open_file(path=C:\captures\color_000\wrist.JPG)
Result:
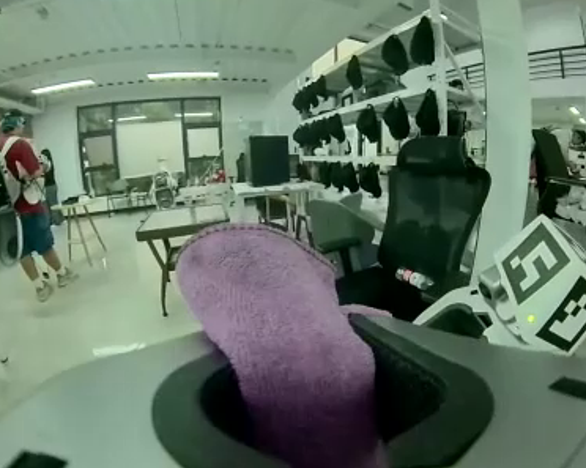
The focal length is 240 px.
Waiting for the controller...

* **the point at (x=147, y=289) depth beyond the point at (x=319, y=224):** 0.63 m.
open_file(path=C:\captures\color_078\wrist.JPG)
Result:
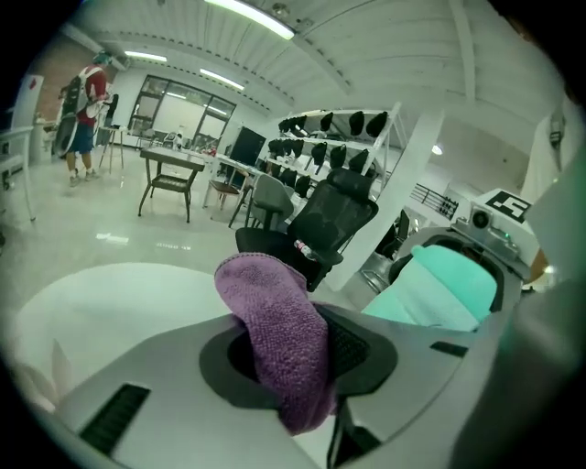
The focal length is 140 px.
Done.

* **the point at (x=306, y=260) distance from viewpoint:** 0.97 m.
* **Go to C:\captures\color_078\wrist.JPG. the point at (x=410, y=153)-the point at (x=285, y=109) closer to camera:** The point at (x=410, y=153).
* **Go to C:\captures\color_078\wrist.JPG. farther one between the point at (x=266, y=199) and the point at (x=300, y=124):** The point at (x=300, y=124).
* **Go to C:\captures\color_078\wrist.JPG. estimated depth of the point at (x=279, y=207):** 1.03 m.
